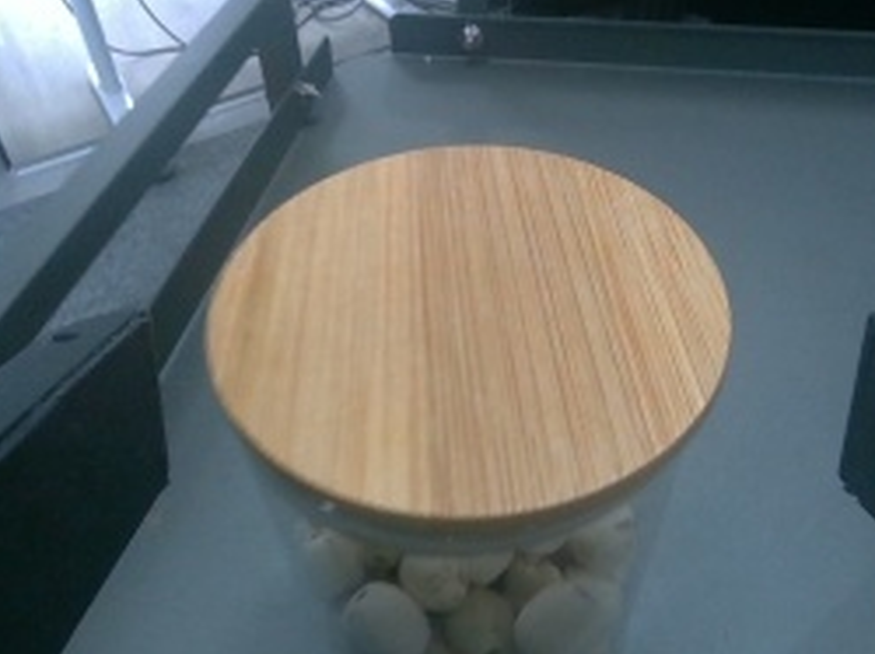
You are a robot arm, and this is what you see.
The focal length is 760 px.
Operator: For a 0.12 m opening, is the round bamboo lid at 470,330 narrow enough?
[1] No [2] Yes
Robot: 2
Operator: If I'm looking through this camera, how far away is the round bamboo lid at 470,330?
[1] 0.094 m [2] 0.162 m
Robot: 1
